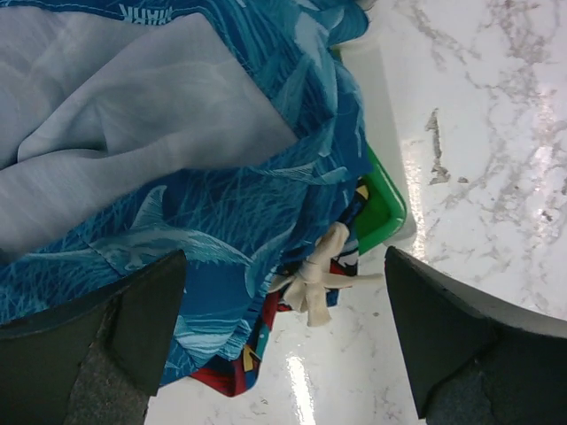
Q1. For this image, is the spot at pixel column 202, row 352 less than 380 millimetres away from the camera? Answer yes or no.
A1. Yes

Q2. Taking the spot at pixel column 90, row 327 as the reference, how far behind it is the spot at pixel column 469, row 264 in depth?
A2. About 241 millimetres

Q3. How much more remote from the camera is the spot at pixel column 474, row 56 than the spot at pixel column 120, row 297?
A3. About 173 millimetres

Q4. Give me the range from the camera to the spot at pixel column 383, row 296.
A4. About 329 millimetres

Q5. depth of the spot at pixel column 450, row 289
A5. About 98 millimetres

